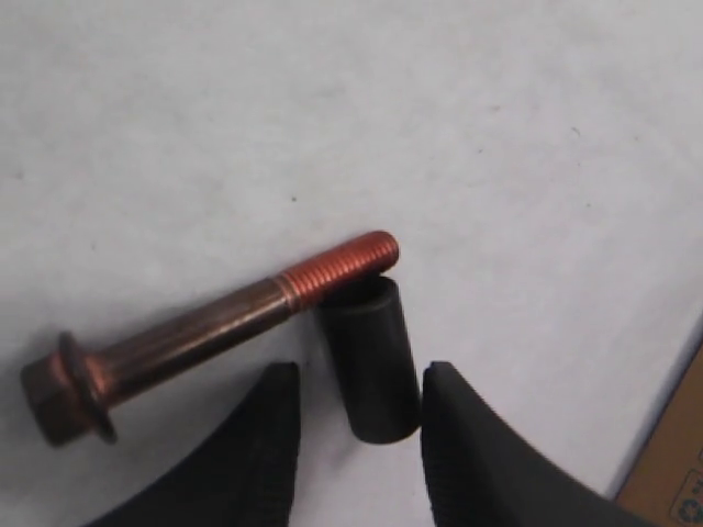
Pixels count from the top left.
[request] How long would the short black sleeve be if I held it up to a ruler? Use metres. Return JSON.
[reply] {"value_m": 0.037}
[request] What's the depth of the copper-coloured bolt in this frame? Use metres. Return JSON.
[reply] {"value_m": 0.101}
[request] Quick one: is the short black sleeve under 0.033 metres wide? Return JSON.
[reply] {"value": true}
